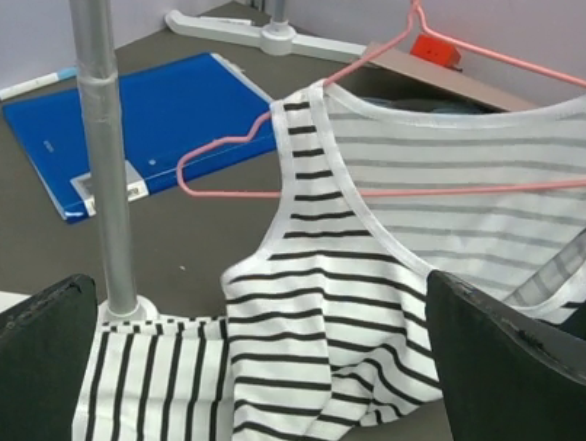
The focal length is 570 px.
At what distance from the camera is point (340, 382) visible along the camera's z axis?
1.434ft

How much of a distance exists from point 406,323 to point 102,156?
0.23 m

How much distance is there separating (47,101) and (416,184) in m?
0.54

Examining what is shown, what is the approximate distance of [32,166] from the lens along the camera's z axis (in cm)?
64.5

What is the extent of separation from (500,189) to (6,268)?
1.470ft

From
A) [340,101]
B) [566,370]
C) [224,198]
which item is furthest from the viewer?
[224,198]

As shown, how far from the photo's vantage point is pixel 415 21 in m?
0.90

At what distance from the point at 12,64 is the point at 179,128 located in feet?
0.83

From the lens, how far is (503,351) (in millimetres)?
103

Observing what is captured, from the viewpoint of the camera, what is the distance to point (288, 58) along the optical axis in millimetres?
887

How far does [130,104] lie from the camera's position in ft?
2.44

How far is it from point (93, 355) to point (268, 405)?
0.14m

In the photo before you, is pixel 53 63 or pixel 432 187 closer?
pixel 432 187

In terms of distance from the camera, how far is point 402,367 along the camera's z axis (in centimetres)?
40.7

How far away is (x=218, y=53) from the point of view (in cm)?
87.9

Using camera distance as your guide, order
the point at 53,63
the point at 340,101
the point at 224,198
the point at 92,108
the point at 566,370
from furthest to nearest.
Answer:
the point at 53,63 > the point at 224,198 > the point at 340,101 > the point at 92,108 > the point at 566,370

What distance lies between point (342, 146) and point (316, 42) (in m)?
0.54

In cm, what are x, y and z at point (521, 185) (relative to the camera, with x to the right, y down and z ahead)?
(15.5, -2.4, 39.7)

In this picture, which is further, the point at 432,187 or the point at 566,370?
the point at 432,187

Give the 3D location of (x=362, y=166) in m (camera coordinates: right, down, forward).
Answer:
(0.048, -0.038, 0.403)

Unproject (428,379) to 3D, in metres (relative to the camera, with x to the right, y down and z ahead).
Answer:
(0.093, 0.109, 0.400)

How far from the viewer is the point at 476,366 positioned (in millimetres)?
116

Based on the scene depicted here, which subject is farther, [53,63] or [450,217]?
[53,63]
